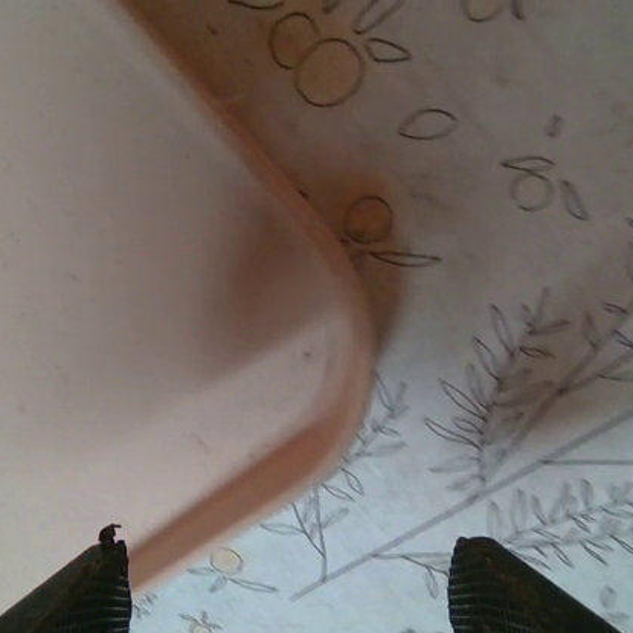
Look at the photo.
How far does the tray located at (75, 321) sit from the gripper fingertips?
approximately 6.9 cm
